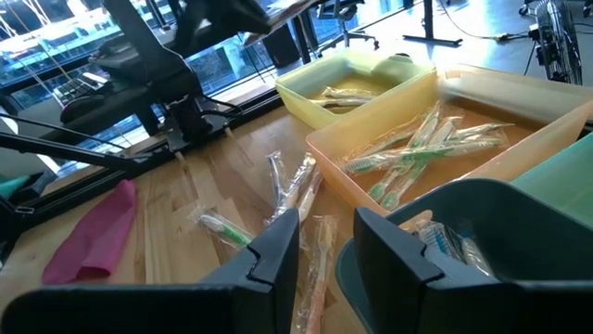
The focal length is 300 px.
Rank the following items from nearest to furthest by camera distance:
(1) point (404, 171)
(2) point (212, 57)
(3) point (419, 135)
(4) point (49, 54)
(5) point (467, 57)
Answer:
1. (1) point (404, 171)
2. (3) point (419, 135)
3. (5) point (467, 57)
4. (4) point (49, 54)
5. (2) point (212, 57)

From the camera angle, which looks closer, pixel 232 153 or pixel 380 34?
pixel 232 153

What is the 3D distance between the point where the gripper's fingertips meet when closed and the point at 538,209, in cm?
17.4

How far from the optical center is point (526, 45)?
2318 millimetres

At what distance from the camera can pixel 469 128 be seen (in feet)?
1.27

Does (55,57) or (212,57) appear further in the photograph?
(212,57)

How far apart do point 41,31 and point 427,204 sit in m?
3.62

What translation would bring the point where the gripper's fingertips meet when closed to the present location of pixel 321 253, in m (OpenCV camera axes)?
(0.009, 0.073, 0.205)

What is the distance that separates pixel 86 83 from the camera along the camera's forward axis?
100.7 cm

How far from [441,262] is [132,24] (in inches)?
23.52

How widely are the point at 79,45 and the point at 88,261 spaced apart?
3.27 meters

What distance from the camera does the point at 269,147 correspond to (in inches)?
20.66

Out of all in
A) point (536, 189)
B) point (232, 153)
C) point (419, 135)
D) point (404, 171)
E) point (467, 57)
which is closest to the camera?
point (536, 189)

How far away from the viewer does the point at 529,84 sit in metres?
0.35

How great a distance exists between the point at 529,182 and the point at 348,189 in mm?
153

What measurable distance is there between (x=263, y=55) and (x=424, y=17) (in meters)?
1.77

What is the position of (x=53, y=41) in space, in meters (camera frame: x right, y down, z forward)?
(-2.274, -1.138, 2.705)

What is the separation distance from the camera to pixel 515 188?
211 millimetres

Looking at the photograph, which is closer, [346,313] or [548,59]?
[346,313]

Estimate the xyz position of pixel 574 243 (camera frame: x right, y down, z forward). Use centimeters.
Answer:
(17.0, 4.8, 18.6)

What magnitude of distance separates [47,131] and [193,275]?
24.30 inches

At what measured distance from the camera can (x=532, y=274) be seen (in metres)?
0.22

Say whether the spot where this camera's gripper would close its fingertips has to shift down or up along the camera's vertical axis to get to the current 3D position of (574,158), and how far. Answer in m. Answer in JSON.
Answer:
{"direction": "up", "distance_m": 0.025}

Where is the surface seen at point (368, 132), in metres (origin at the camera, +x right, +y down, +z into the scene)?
(0.092, -0.048, 0.419)

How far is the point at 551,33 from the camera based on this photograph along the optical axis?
1.46 metres

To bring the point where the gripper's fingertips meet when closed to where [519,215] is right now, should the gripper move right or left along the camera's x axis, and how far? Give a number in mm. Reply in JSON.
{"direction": "right", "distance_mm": 145}

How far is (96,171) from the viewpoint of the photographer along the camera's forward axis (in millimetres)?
605
